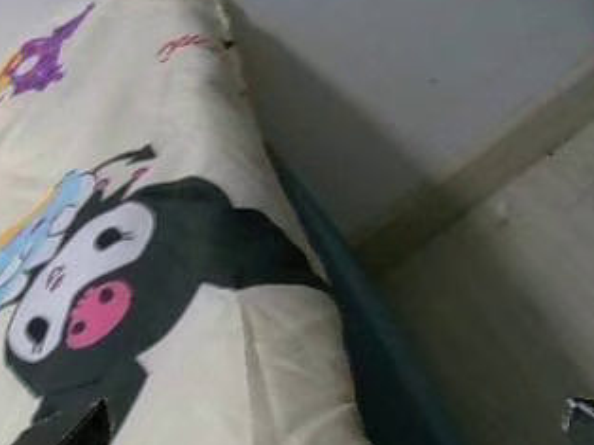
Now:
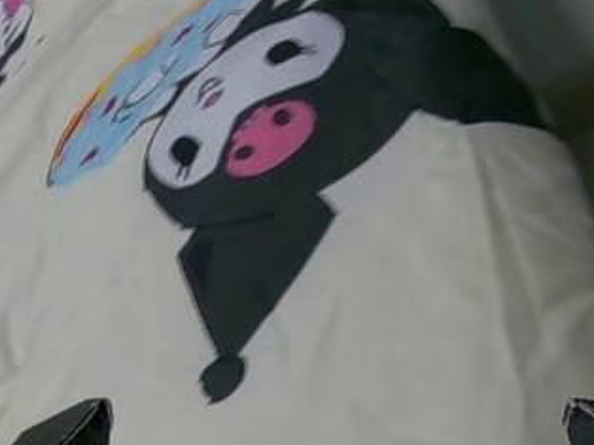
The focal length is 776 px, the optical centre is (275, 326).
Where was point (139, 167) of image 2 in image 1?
[1, 345]
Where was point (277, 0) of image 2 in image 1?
[104, 194]
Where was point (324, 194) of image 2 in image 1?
[139, 359]
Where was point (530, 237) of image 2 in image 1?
[280, 377]
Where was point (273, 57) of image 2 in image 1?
[100, 243]
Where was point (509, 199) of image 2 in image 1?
[266, 348]
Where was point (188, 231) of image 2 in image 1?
[40, 398]
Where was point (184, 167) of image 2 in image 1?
[38, 343]
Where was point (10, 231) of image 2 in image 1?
out of view
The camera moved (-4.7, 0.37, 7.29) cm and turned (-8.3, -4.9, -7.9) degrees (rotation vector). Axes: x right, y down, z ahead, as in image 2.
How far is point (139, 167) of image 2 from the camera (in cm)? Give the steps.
Match in image 1: (1, 345)
Lens distortion: small
Corrected for the turn = (1, 345) rotated by (8.3, 4.9, 7.9) degrees = (79, 200)
Parallax in x = 79 - 139 = -60 px
Pixels from centre = 79 - 275 = -196 px
Depth = (focal length * move right - pixels from centre * move ahead) / parallax = (776 * (-4.7) - (-196) * 7.29) / (-60) = (-3647.2 - (-1428.84)) / (-60) = -2218.36 / (-60) = 37.0 cm
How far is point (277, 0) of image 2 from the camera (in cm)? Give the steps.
Match in image 1: (104, 194)
Lens distortion: small
Corrected for the turn = (104, 194) rotated by (8.3, 4.9, 7.9) degrees = (195, 59)
Parallax in x = 195 - 277 = -82 px
Pixels from centre = 195 - 275 = -80 px
Depth = (focal length * move right - pixels from centre * move ahead) / parallax = (776 * (-4.7) - (-80) * 7.29) / (-82) = (-3647.2 - (-583.2)) / (-82) = -3064 / (-82) = 37.4 cm
